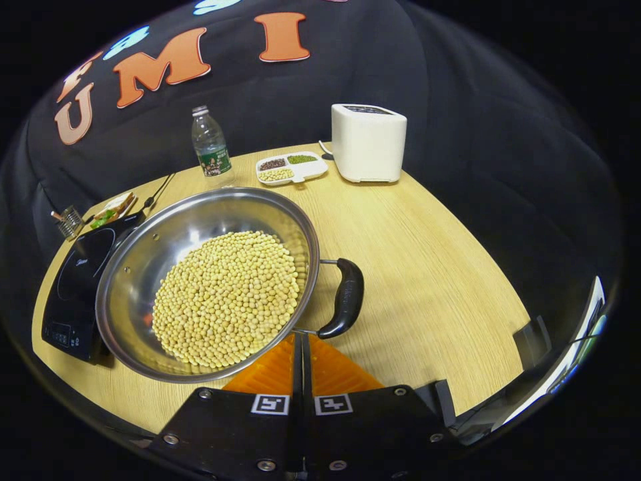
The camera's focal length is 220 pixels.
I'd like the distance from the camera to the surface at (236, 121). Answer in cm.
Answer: roughly 55.2 centimetres
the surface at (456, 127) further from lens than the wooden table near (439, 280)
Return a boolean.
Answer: true
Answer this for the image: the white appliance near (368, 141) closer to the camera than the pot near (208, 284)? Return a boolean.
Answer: false
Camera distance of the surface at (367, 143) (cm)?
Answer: roughly 32.8 centimetres
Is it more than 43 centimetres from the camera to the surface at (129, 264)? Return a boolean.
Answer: false
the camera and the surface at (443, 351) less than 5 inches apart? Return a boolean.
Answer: false
